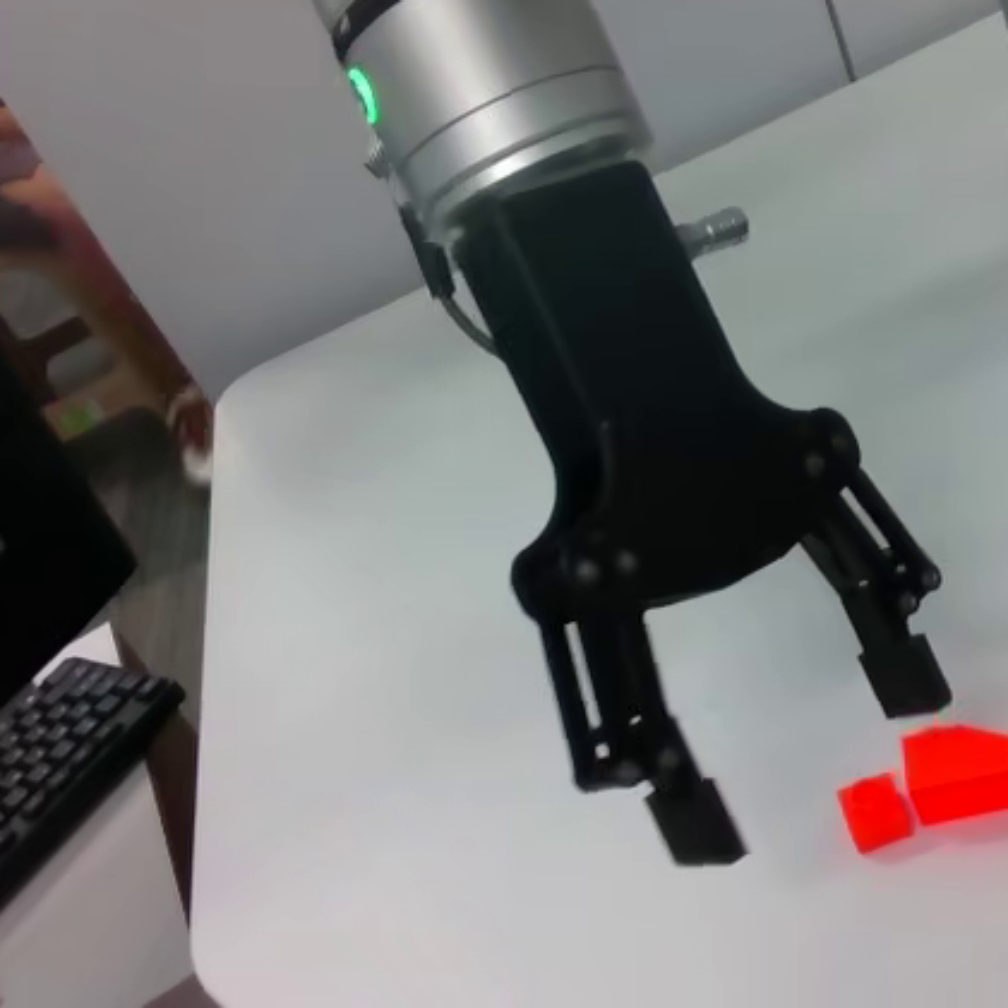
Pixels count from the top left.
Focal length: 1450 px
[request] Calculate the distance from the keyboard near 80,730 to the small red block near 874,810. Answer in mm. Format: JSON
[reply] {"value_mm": 674}
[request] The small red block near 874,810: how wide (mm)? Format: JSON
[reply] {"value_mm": 16}
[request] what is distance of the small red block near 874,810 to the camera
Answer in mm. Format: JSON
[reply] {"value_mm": 392}
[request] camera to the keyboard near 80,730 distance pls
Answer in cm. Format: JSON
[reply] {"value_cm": 90.9}
